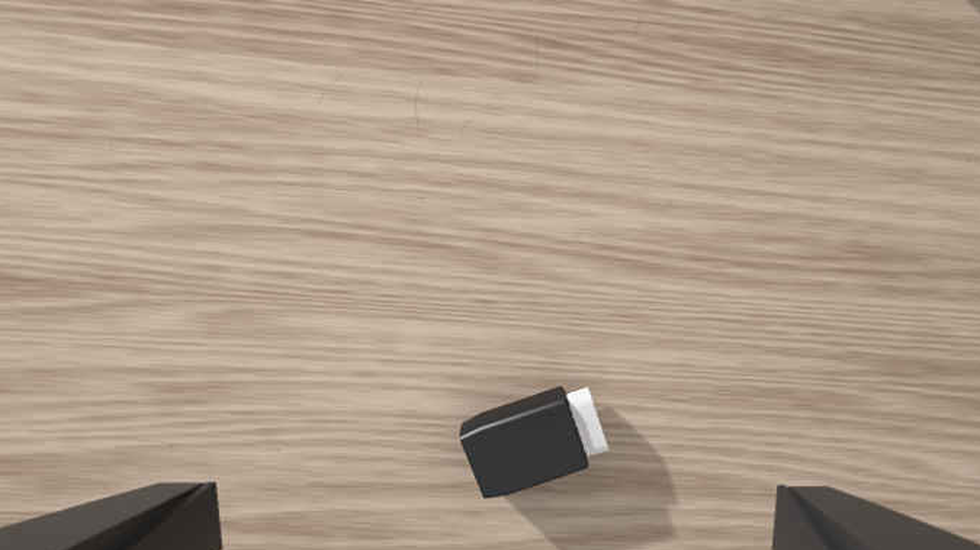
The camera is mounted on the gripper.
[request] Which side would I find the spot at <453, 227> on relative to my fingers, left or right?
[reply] left
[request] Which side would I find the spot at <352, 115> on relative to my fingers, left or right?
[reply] left
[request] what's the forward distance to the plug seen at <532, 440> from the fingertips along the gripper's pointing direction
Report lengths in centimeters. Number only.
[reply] 5.5
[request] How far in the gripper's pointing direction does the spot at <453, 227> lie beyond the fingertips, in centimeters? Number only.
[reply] 6.3
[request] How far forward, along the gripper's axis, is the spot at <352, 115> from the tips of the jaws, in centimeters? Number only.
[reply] 6.0
